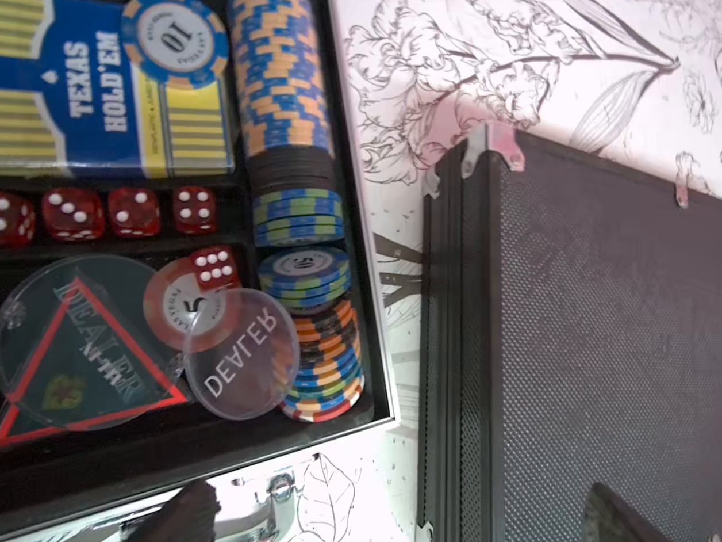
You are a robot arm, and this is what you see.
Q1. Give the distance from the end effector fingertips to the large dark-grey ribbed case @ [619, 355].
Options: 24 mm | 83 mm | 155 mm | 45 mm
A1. 155 mm

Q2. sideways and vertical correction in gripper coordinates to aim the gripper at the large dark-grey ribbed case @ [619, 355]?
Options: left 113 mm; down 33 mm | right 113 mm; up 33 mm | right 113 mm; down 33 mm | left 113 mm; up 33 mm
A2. right 113 mm; down 33 mm

